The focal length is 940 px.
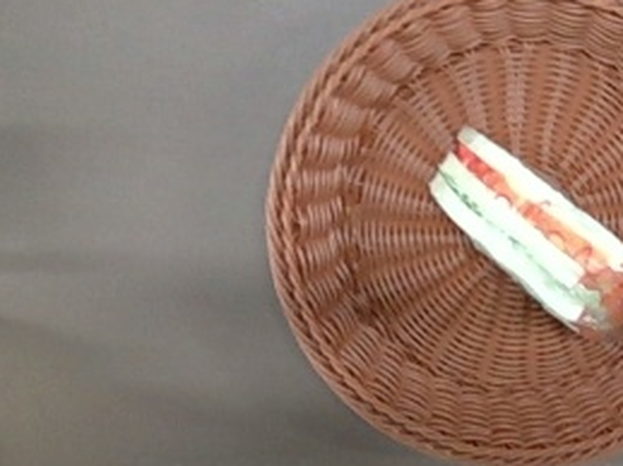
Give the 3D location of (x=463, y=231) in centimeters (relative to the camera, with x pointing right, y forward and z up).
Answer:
(9.7, 58.9, 0.1)

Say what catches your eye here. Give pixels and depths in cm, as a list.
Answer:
- sandwich (537, 229): 48.8 cm
- basket (359, 207): 59.5 cm

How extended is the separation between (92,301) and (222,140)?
13.7 centimetres

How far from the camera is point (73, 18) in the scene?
61.5 centimetres

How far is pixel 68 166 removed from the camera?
62.9 cm

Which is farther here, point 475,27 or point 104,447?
point 104,447

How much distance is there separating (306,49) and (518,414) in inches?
10.38

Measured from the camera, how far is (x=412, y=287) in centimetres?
59.7

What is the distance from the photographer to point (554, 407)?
0.573 meters

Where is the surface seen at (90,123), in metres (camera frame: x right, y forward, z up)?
(-0.134, 0.623, 0.067)

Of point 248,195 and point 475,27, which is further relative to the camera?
point 248,195

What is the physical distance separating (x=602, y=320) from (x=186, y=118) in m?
0.295

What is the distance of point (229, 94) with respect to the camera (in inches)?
23.85

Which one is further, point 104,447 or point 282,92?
point 104,447

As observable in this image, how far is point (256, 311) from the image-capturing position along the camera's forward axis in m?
0.623

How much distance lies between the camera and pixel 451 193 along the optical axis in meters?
0.553

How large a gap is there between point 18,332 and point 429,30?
333 mm

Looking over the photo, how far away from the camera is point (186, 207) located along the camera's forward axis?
0.620 metres
